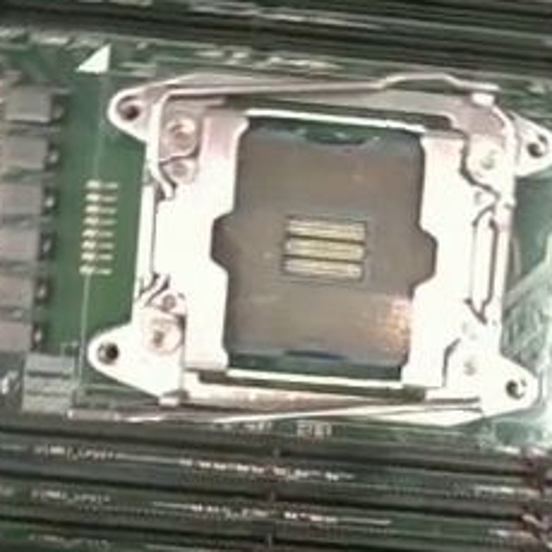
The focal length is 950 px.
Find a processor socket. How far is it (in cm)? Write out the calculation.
Position in the image: (327, 219)
Edge pixels: (140, 228), (508, 258)
Apparent size = √((508 − 140)² + (258 − 228)²) = 369 px
Real size ≈ 8.4 cm
Depth = focal length × real size / apparent size = 950 × 8.4 / 369 = 21.6 cm
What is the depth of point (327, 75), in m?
0.22
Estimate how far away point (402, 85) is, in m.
0.21
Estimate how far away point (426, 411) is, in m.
0.22
